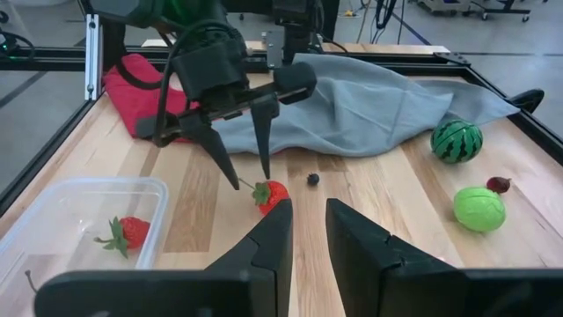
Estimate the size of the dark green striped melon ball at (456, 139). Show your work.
Actual span ≈ 5.7 cm
Endpoints: (456, 120), (456, 162)
Span in the image = 162 − 120 = 42 px
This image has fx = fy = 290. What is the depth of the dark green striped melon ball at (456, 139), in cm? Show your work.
Distance = focal length × actual span ÷ span in the image = 290 × 5.7 ÷ 42 = 39.4 cm
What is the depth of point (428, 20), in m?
3.875
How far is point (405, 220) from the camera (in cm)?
33.0
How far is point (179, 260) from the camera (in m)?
0.283
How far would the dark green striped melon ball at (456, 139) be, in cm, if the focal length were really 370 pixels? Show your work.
Distance = focal length × actual span ÷ span in the image = 370 × 5.7 ÷ 42 = 50.2 cm
